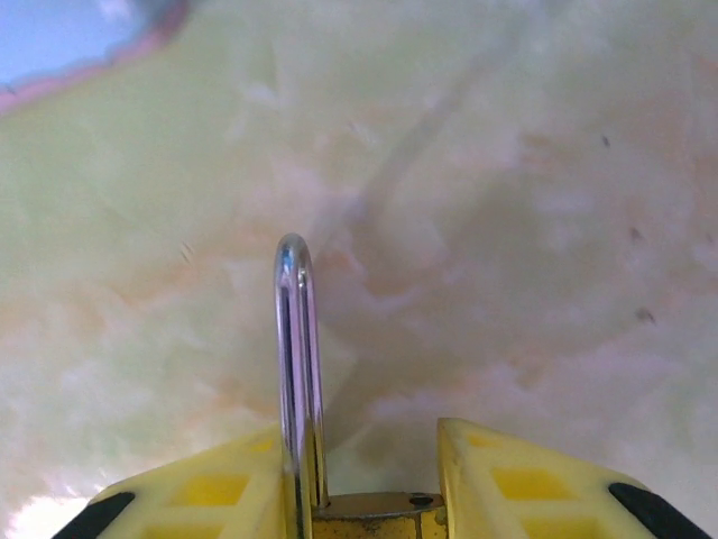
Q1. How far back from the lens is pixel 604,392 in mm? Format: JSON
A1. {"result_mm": 101}

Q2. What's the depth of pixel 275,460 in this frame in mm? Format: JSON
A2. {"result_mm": 73}

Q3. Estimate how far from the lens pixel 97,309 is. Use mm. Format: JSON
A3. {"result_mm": 94}

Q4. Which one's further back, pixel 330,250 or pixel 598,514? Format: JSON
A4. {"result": "pixel 330,250"}

